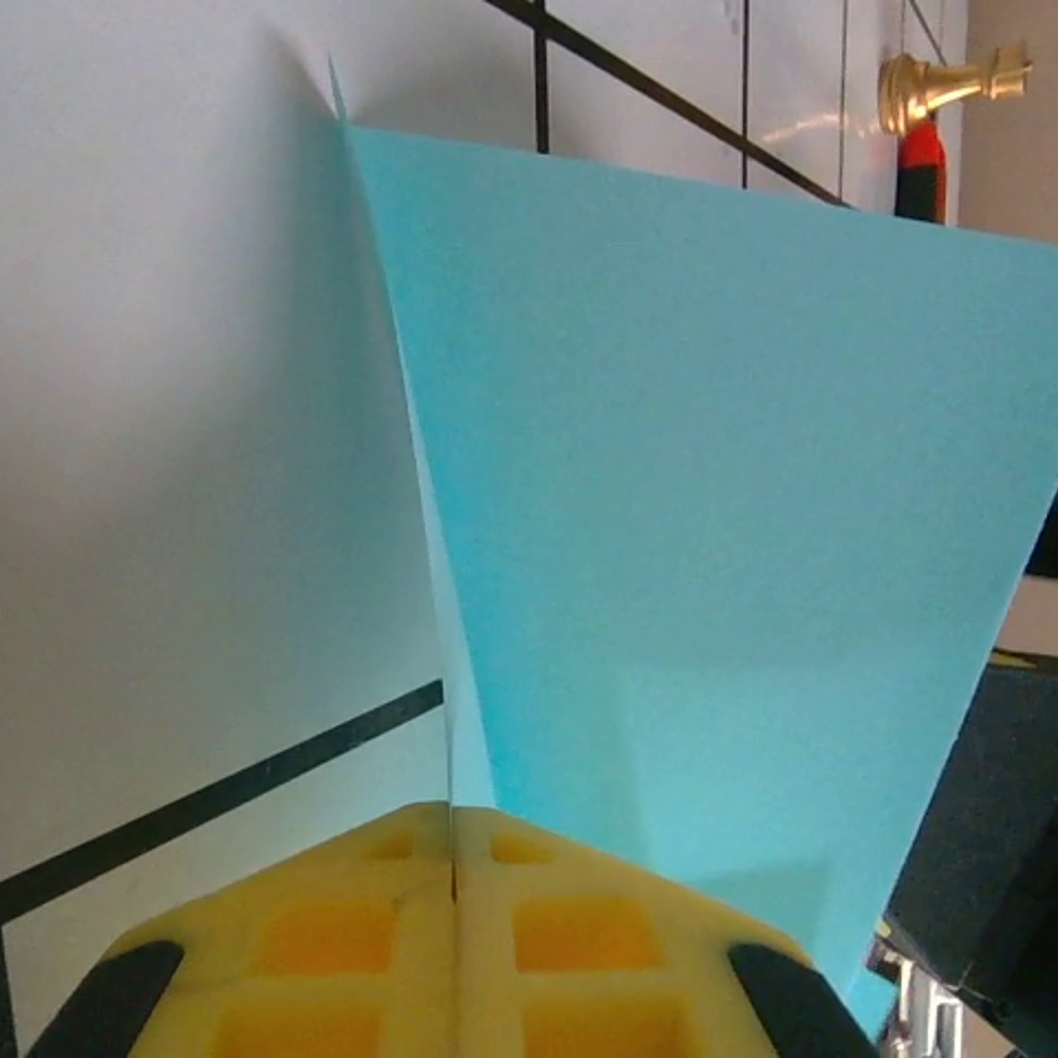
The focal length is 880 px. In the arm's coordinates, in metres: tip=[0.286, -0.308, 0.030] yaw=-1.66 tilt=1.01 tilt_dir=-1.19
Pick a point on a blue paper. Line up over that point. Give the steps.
Blue paper: pixel (750, 439)
Going straight down, the gripper lands at: (307, 810)
Error right in the image ≈ 0.043 m
Error up in the image ≈ 0.045 m
Image right, in the arm's axes = (cos(yaw), sin(yaw)) = (cos(-1.66), sin(-1.66)) = (-0.089, -0.996)
Image up, in the arm's axes = (-sin(yaw), cos(yaw)) = (0.996, -0.089)
Move = error right * image right + error up * image up = 0.043 * (-0.089, -0.996) + 0.045 * (0.996, -0.089) = (0.041, -0.047) m
Target = tip + move = (0.286, -0.308) + (0.041, -0.047) = (0.327, -0.355) m
Length of the move = sqrt(0.041^2 + (-0.047)^2) = 0.062 m
Lined up to begin with (within 0.02 m)? 0.062 >= 0.02, so no
